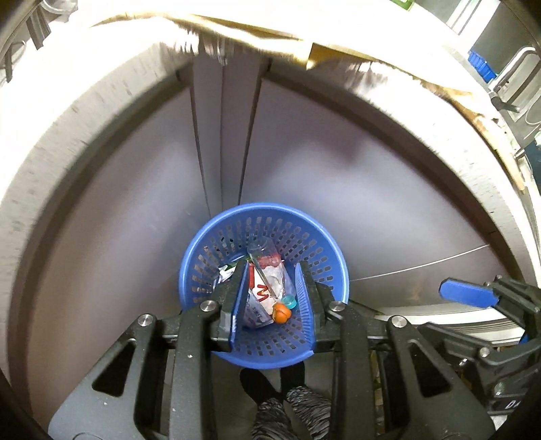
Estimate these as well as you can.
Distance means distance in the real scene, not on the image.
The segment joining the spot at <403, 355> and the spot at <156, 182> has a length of 233 mm.
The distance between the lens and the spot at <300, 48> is 95 mm.
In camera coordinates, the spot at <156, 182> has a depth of 193 mm.
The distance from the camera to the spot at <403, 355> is 45 mm.
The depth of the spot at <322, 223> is 367 mm.
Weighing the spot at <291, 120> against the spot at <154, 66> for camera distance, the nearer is the spot at <154, 66>.
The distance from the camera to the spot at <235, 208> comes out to 318 mm.
